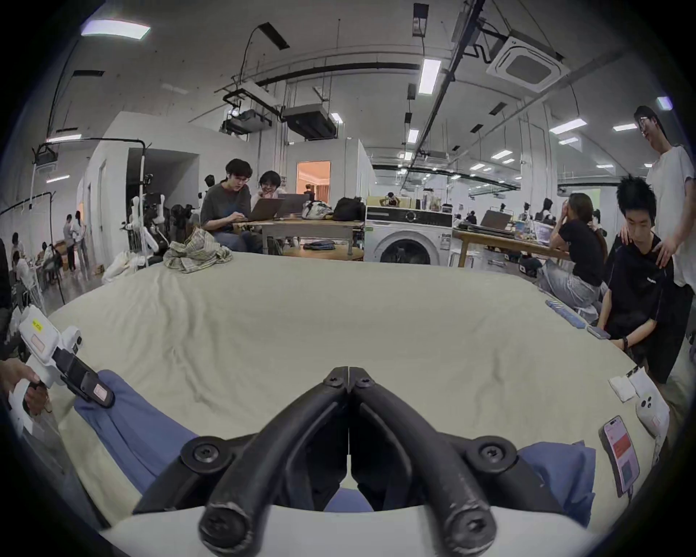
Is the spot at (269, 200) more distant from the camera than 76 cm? Yes
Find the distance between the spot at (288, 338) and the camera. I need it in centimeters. ~37 cm
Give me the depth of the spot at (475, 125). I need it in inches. ~204 in
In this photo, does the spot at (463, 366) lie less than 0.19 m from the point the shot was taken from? No
